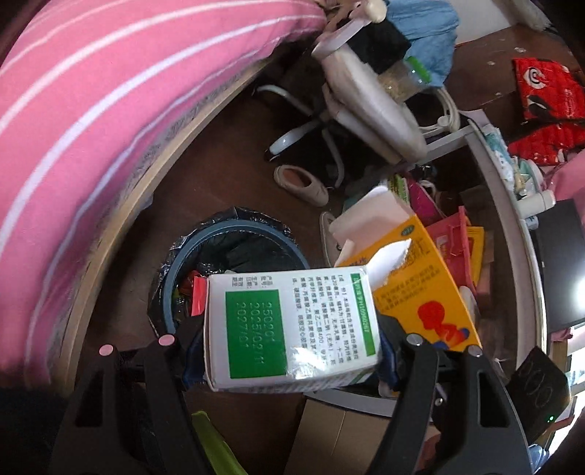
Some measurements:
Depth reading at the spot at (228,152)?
28.4 in.
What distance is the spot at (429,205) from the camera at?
29.2 in.
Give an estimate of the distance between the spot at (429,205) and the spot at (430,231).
7.4 in.
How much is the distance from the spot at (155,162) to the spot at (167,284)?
8.3 in.
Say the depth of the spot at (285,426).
22.2 in.
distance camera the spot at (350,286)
3.4 in.
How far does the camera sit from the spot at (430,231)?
24.2 in.
